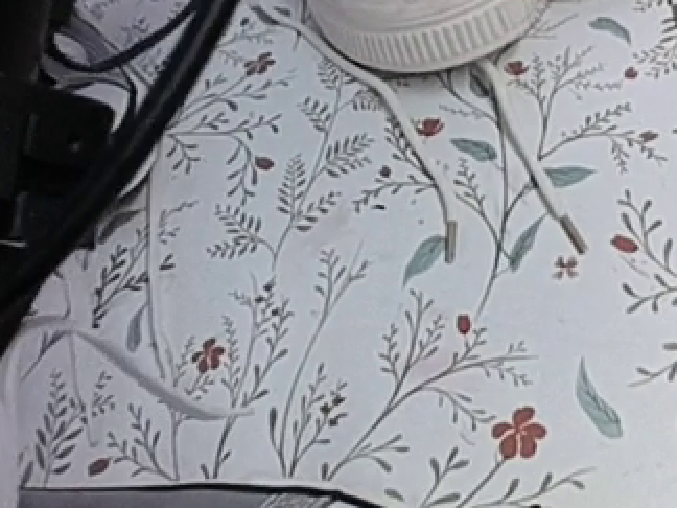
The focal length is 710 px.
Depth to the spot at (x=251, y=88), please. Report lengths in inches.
14.7
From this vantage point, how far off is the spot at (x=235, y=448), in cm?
25.1
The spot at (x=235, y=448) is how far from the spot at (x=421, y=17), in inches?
7.8
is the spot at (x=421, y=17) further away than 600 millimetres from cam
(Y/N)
N.
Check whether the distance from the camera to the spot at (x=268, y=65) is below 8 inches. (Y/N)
N.
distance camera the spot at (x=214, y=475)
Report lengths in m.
0.246
